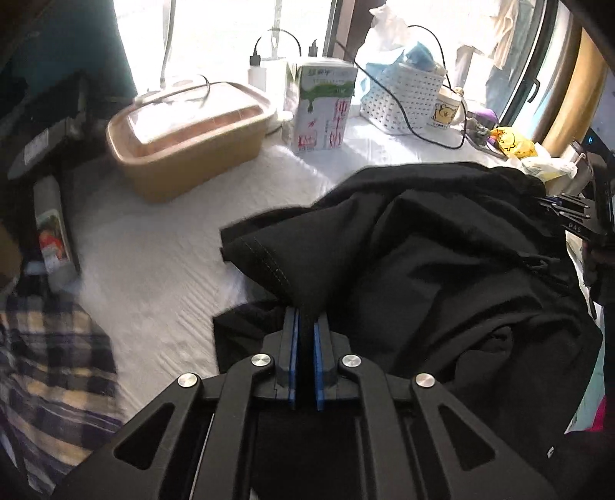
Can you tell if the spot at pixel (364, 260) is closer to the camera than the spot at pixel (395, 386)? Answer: No.
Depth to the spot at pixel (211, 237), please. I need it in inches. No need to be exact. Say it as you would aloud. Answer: Seven inches.
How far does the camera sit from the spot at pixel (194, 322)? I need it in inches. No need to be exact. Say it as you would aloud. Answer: Six inches.
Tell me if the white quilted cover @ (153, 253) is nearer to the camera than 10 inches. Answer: Yes.
